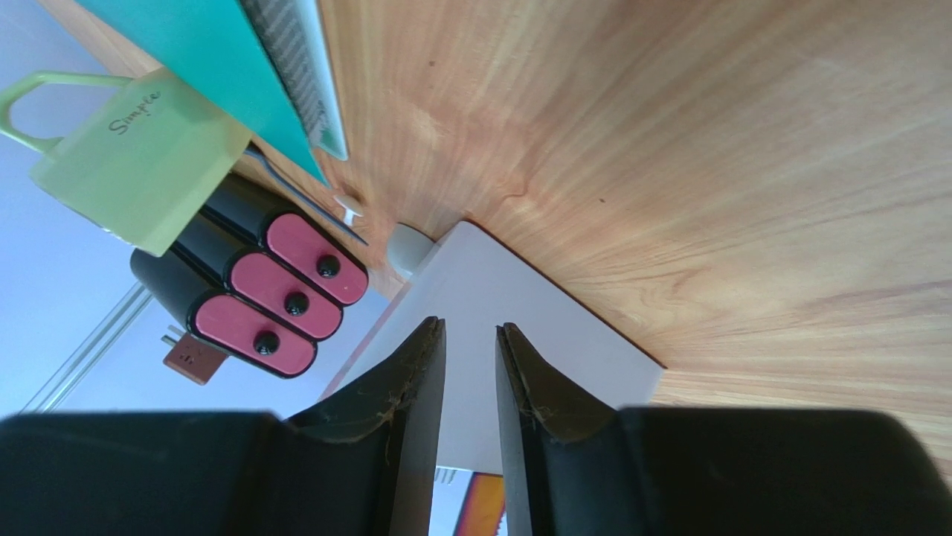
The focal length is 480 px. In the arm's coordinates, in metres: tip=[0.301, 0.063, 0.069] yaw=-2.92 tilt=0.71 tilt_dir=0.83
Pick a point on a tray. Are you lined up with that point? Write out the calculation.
Tray: pixel (503, 301)
Where the gripper would land if lowered vertically: (564, 184)
Offset right in the image ≈ -0.002 m
Offset up in the image ≈ -0.093 m
Image right, in the arm's axes = (cos(yaw), sin(yaw)) = (cos(-2.92), sin(-2.92)) = (-0.976, -0.220)
Image up, in the arm's axes = (-sin(yaw), cos(yaw)) = (0.220, -0.976)
Move = offset right · image right + offset up · image up = -0.002 · (-0.976, -0.220) + (-0.093) · (0.220, -0.976) = (-0.019, 0.091) m
Target = tip + move = (0.301, 0.063) + (-0.019, 0.091) = (0.282, 0.154) m
Length of the move = √((-0.019)² + 0.091²) = 0.093 m
Lined up (within 0.02 m)? 0.093 ≥ 0.02, so no
